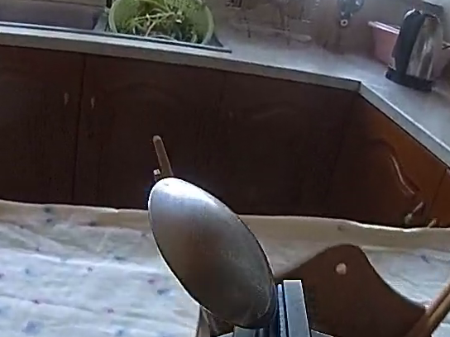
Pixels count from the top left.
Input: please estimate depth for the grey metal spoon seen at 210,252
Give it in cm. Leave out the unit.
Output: 10.0
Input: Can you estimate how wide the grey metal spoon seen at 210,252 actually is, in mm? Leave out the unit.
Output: 19
